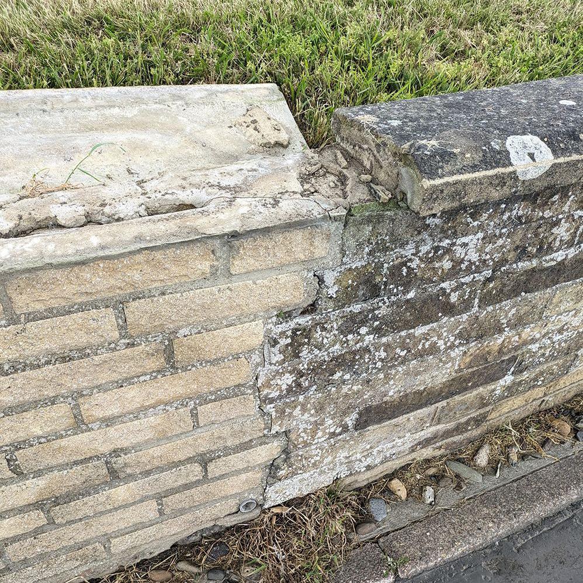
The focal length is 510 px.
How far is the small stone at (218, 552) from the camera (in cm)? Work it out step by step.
Edges: (208, 557), (228, 546)
Actual size ≈ 9.7 cm
Apparent size = √((228 - 208)² + (557 - 546)²) = 23 px
Distance = focal length · actual size / apparent size = 510 · 9.7 / 23 = 215.1 cm
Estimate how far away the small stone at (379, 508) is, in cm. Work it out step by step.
Edges: (378, 498), (378, 522)
Actual size ≈ 10.8 cm
Apparent size = 522 - 498 = 24 px
Distance = focal length · actual size / apparent size = 510 · 10.8 / 24 = 229.5 cm
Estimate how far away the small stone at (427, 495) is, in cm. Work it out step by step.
Edges: (428, 486), (428, 505)
Actual size ≈ 8.8 cm
Apparent size = 505 - 486 = 19 px
Distance = focal length · actual size / apparent size = 510 · 8.8 / 19 = 236.2 cm
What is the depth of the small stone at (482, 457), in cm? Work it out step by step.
Edges: (486, 443), (478, 468)
Actual size ≈ 13.0 cm
Apparent size = √((486 - 478)² + (468 - 443)²) = 26 px
Distance = focal length · actual size / apparent size = 510 · 13.0 / 26 = 255.0 cm
